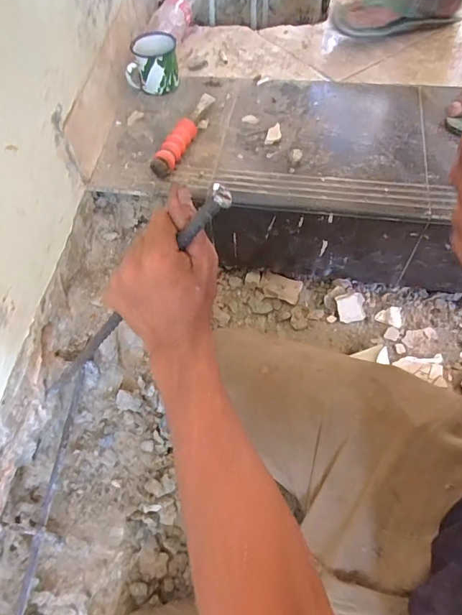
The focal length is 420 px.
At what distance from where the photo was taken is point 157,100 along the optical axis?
0.705m

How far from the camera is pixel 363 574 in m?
0.398

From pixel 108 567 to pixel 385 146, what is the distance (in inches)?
27.91

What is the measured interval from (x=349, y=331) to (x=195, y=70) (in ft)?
1.812

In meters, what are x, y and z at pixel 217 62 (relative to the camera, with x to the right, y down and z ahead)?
(-0.025, -0.453, 0.769)

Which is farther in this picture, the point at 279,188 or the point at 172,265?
the point at 279,188

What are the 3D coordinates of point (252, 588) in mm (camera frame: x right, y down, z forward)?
(13, 165, 246)

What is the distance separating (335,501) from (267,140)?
50.0cm

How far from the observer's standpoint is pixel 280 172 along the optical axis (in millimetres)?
608

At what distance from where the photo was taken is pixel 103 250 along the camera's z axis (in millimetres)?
646

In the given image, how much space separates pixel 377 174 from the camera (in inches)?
23.46

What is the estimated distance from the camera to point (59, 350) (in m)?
0.587

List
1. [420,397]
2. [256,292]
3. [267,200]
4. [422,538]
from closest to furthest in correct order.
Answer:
[422,538] < [420,397] < [267,200] < [256,292]

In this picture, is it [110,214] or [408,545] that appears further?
[110,214]

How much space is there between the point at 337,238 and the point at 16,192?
423mm

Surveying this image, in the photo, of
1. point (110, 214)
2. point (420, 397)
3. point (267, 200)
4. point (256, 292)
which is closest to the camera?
point (420, 397)

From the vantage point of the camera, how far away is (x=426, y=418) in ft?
1.396

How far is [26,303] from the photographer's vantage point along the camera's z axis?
0.485 metres

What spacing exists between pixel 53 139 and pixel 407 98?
549mm

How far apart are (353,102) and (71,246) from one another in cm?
50.3

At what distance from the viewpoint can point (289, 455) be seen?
448mm

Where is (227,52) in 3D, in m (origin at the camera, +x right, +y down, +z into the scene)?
(-0.007, -0.482, 0.786)

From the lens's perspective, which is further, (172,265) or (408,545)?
(408,545)
